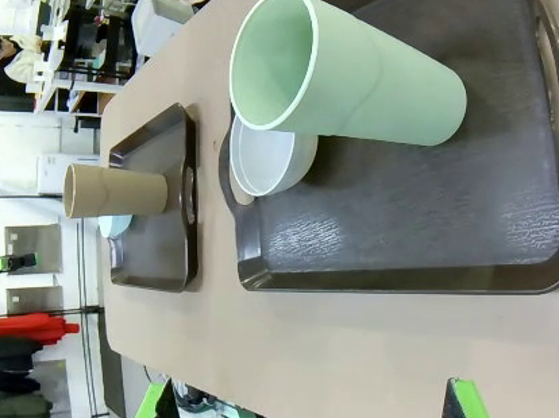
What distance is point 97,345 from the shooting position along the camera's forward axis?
4.203 meters

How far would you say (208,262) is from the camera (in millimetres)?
682

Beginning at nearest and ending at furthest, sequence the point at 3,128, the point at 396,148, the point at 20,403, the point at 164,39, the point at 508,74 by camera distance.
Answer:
the point at 508,74, the point at 396,148, the point at 164,39, the point at 20,403, the point at 3,128

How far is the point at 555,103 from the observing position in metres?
0.283

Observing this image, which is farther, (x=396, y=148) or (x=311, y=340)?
(x=311, y=340)

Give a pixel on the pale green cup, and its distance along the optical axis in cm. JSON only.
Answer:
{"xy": [351, 65], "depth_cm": 26.3}

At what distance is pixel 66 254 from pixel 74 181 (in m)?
3.851

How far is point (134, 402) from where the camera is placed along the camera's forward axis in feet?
11.771

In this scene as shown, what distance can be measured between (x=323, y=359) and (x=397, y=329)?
0.107 meters

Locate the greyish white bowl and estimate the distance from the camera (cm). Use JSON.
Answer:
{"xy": [268, 163], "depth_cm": 51.9}

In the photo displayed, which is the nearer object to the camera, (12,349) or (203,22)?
(203,22)

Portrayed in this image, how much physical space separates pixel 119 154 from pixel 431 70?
808 millimetres

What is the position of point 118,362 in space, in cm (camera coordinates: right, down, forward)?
(-138.7, 127.4, 386.0)

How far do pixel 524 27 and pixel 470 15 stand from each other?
5.1 centimetres

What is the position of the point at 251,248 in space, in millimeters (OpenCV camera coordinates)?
(-32, 46, 569)

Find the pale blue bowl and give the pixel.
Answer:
(111, 225)

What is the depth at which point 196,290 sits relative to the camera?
28.01 inches

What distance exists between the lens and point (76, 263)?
4.192 meters

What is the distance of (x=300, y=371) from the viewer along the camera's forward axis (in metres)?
0.509

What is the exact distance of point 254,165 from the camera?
1.705 ft

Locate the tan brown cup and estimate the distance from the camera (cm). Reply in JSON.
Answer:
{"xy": [115, 193], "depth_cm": 72.9}
